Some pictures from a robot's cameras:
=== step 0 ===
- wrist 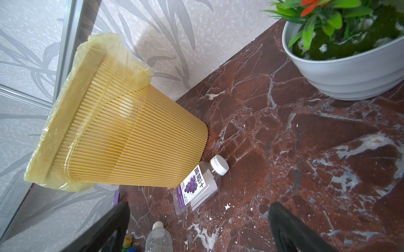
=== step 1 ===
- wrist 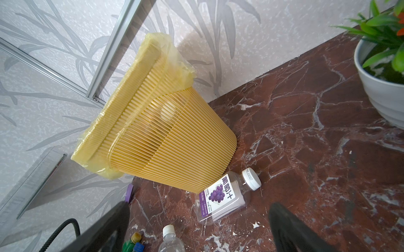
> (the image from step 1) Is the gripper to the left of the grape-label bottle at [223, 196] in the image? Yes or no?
Yes
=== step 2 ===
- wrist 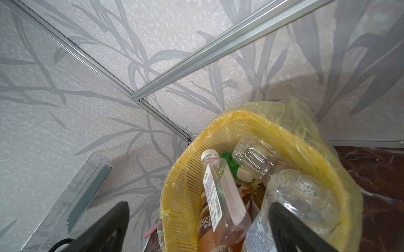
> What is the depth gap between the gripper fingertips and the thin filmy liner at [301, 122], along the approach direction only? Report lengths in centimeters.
10.6
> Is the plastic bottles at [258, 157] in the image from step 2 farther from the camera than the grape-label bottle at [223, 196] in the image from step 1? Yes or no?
No
